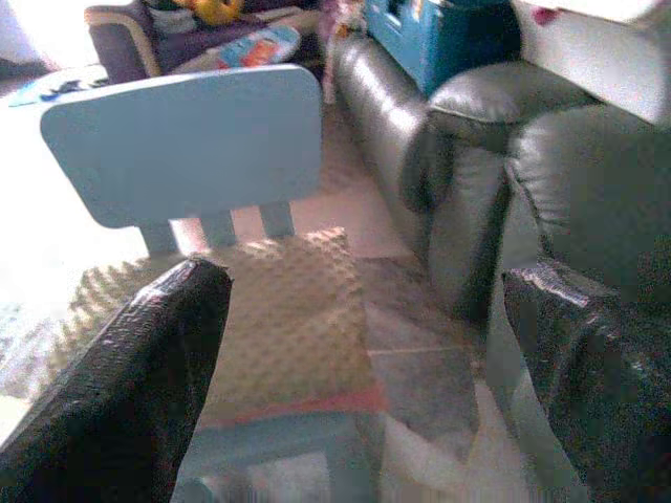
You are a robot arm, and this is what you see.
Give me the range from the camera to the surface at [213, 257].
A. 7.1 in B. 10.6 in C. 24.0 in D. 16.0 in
C. 24.0 in

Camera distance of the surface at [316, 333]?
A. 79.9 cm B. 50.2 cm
B. 50.2 cm

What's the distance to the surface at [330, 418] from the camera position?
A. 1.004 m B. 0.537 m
B. 0.537 m

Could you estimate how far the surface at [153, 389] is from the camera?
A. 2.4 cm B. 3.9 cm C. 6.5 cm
C. 6.5 cm

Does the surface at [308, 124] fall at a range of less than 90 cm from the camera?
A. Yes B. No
A. Yes

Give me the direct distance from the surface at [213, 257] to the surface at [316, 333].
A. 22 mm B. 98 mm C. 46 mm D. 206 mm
D. 206 mm

